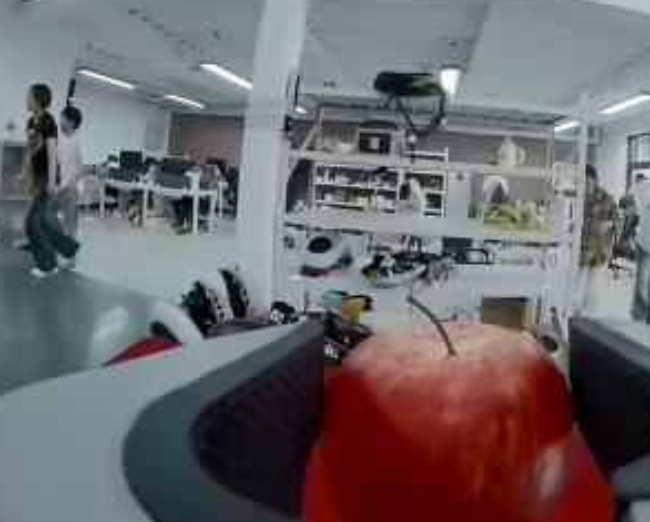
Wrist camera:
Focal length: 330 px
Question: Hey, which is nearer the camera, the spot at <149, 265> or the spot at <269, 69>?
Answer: The spot at <269, 69>.

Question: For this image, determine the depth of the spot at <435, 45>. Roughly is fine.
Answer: Approximately 10 ft.

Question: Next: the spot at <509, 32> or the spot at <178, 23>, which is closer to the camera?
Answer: The spot at <509, 32>.

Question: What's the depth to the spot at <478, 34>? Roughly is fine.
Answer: Approximately 8 ft.

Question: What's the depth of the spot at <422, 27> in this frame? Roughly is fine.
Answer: Approximately 9 ft.

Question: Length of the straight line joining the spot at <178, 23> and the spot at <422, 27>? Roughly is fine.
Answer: Approximately 9 ft.

